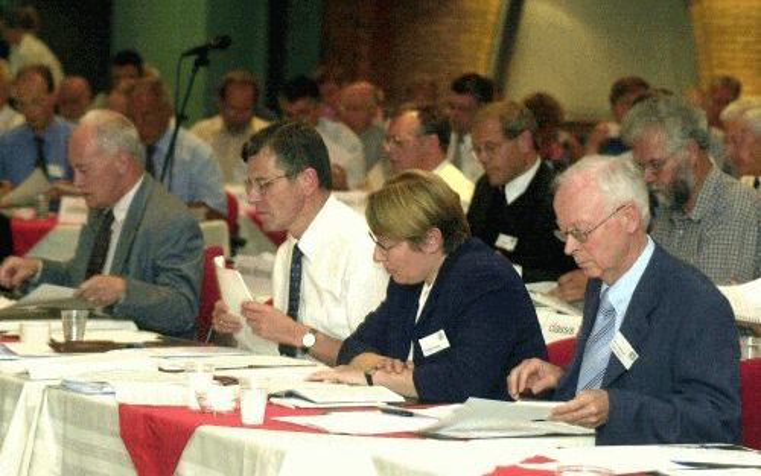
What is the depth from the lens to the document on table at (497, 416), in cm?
511.9
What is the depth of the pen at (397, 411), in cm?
555.0
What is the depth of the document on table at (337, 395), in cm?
584.1
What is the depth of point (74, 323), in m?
7.128
